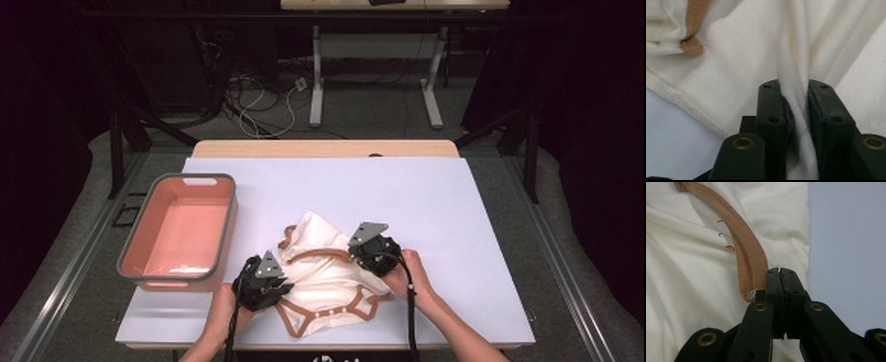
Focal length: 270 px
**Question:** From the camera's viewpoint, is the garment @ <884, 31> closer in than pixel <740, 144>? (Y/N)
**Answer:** N

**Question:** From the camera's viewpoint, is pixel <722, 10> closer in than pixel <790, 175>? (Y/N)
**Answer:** N

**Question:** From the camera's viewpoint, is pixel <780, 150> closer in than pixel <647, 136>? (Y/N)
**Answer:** Y

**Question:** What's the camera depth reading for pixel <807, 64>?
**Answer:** That's 10.2 centimetres.

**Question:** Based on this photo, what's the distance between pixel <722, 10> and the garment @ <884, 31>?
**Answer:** Just about 7.0 centimetres.

